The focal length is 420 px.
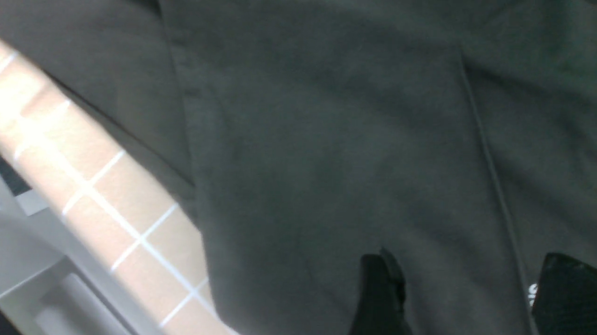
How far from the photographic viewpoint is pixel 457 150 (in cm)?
26.4

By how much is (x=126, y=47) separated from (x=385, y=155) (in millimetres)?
183

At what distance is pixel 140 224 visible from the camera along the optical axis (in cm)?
28.3

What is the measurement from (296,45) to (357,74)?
44mm

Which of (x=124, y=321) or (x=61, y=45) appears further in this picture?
(x=124, y=321)

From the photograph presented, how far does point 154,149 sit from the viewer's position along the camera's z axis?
282mm

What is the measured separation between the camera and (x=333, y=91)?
0.270 metres

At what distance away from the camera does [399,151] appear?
0.874 ft

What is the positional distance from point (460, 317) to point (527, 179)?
9.5 centimetres

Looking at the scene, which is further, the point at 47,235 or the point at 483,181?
the point at 47,235

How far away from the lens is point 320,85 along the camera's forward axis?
0.271m

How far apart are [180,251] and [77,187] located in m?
0.081

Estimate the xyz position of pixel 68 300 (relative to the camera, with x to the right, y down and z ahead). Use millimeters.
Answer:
(-257, 149, 480)

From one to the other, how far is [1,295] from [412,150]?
314mm

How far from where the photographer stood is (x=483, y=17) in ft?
0.858

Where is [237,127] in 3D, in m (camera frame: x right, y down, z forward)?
(-0.040, -0.026, 0.276)

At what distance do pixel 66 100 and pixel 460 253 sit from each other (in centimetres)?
27.6

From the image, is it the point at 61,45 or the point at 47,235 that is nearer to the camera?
the point at 61,45

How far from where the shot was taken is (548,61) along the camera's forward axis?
0.851 feet

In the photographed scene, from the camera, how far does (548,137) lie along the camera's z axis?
260mm

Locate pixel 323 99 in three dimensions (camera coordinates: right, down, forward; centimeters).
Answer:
(1.6, -4.3, 27.1)
